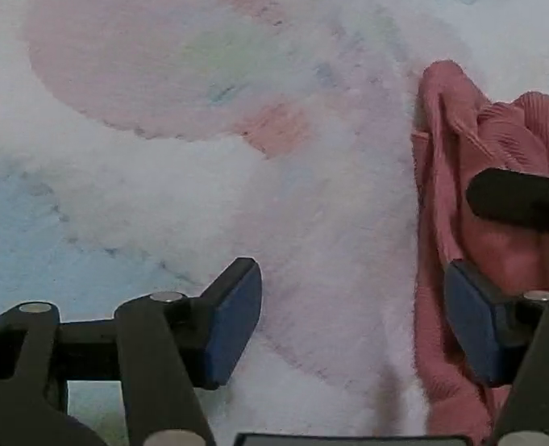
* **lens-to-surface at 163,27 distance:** 203 mm
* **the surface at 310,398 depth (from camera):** 177 mm
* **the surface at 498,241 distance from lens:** 198 mm
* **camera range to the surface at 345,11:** 250 mm
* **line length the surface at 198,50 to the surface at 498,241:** 125 mm
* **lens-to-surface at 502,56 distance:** 317 mm
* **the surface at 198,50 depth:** 205 mm
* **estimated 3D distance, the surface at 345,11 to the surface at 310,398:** 165 mm
